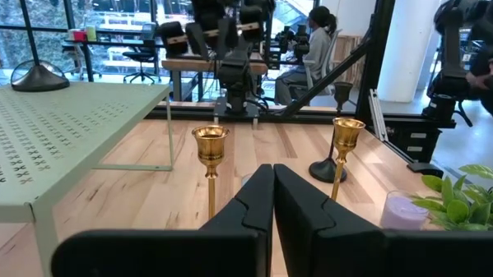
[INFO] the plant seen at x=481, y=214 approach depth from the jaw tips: 6.9 cm
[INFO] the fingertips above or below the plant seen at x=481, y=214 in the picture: Above
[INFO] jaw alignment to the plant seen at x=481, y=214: Right 16.3 cm; down 7.0 cm
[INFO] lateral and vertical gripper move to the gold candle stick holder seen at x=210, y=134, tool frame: Left 4.6 cm; down 2.8 cm
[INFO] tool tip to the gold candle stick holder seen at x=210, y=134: 13.7 cm
